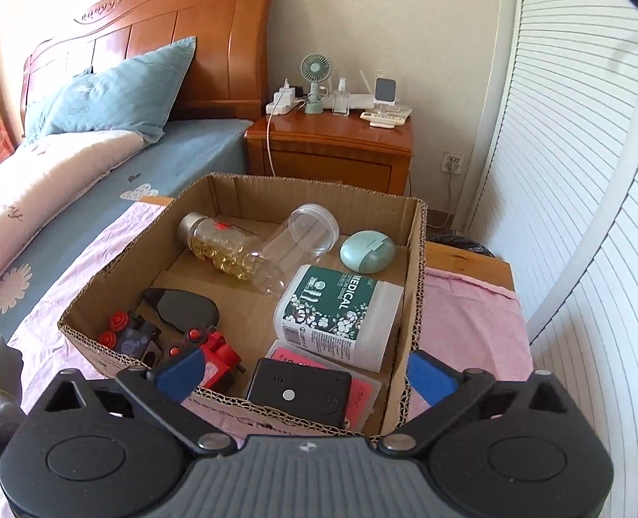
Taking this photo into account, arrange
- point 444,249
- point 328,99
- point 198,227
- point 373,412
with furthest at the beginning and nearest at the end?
1. point 328,99
2. point 444,249
3. point 198,227
4. point 373,412

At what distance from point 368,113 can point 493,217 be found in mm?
545

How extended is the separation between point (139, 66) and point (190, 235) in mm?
941

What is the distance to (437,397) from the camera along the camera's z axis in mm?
102

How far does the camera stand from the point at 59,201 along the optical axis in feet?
1.844

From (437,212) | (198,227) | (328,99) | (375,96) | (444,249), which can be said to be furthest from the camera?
(437,212)

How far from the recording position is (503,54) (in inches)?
30.72

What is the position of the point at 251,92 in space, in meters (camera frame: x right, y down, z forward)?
(-0.222, -0.565, 0.939)

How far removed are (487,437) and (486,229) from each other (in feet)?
3.675

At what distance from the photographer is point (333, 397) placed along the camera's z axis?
0.628 feet

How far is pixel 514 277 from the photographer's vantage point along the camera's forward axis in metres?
0.727

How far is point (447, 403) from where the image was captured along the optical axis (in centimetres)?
6.9

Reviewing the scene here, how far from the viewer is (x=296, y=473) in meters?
0.046

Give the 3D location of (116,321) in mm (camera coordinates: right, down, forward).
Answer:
(-170, 51, 220)

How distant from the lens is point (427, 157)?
1156mm

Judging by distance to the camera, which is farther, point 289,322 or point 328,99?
point 328,99

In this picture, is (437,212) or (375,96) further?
(437,212)

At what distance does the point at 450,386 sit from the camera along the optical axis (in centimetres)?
9.3

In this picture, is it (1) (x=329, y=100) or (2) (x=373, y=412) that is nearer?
(2) (x=373, y=412)

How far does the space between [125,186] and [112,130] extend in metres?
0.314

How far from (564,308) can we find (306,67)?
95.9 cm

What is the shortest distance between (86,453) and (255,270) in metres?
0.233

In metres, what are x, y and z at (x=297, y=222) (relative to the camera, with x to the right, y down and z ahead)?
(-0.020, -0.034, 0.294)
